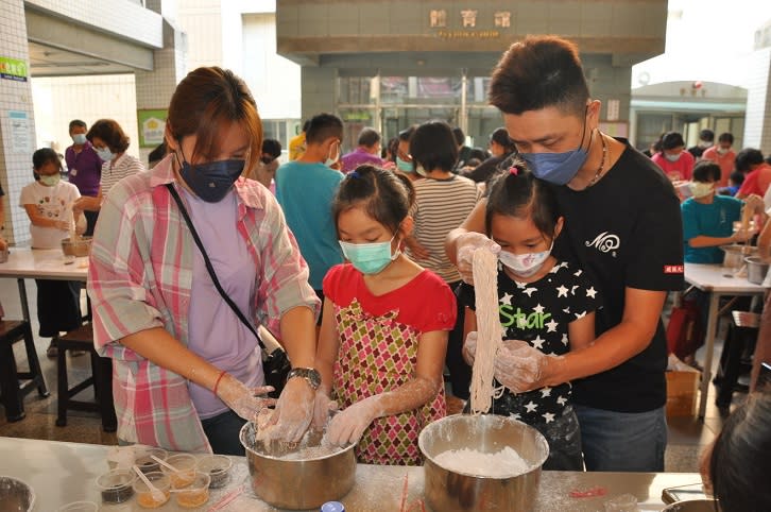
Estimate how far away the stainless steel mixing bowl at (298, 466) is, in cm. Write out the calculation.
Endpoints: (241, 443), (357, 463)
Real span ≈ 25.9 cm
Span in pixels = √((357 − 241)² + (463 − 443)²) = 118 px
Focal length ≈ 550 px
Distance = focal length × real span ÷ span in pixels = 550 × 25.9 ÷ 118 = 120.7 cm
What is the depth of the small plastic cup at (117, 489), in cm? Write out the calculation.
Endpoints: (97, 487), (132, 487)
Real span ≈ 8.4 cm
Span in pixels = 132 − 97 = 35 px
Distance = focal length × real span ÷ span in pixels = 550 × 8.4 ÷ 35 = 132.0 cm
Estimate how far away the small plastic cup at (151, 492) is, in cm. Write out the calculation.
Endpoints: (151, 472), (151, 509)
Real span ≈ 8.7 cm
Span in pixels = 509 − 472 = 37 px
Distance = focal length × real span ÷ span in pixels = 550 × 8.7 ÷ 37 = 129.3 cm
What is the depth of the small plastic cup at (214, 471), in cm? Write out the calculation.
Endpoints: (197, 465), (232, 465)
Real span ≈ 8.9 cm
Span in pixels = 232 − 197 = 35 px
Distance = focal length × real span ÷ span in pixels = 550 × 8.9 ÷ 35 = 139.9 cm
